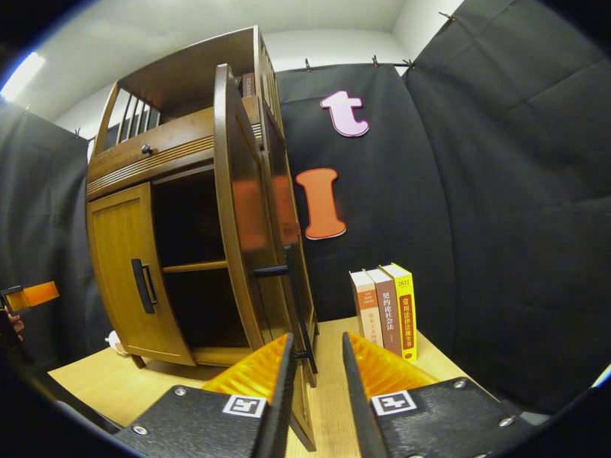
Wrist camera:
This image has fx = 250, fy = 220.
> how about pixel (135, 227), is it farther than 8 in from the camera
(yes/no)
Yes
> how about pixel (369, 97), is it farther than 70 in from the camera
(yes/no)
No
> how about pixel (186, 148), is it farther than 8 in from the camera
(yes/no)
Yes
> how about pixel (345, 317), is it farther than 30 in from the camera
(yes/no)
Yes
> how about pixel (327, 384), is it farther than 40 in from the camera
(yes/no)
No
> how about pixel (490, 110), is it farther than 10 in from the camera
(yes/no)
Yes
